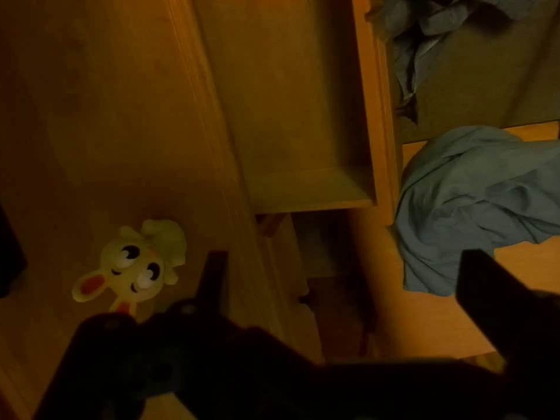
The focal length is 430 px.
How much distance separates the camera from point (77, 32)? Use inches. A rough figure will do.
approximately 14 in
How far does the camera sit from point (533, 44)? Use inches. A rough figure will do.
approximately 36 in
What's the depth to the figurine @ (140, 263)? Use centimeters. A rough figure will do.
approximately 35 cm
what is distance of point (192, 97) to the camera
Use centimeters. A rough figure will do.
approximately 36 cm
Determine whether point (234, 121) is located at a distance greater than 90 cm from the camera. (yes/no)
no
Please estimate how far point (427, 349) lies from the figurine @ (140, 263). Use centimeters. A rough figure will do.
approximately 67 cm
